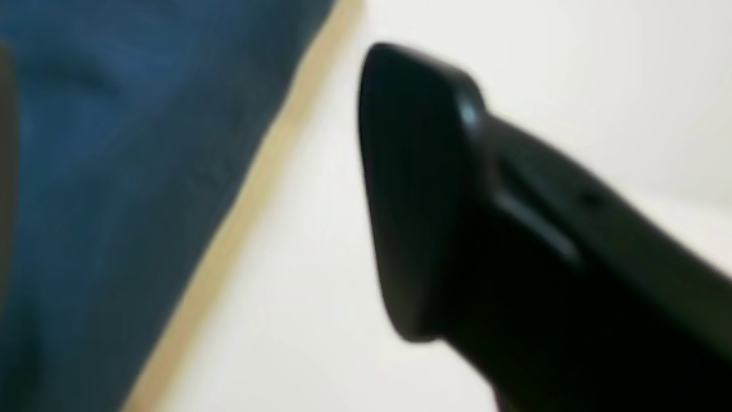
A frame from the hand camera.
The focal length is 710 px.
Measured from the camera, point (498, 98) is 25.9 cm away.
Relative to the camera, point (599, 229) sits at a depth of 7.7 cm.
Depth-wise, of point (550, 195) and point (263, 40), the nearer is point (550, 195).
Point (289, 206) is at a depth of 22.2 cm.
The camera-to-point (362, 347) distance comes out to 23.4 cm.
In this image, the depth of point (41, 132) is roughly 14.4 cm.
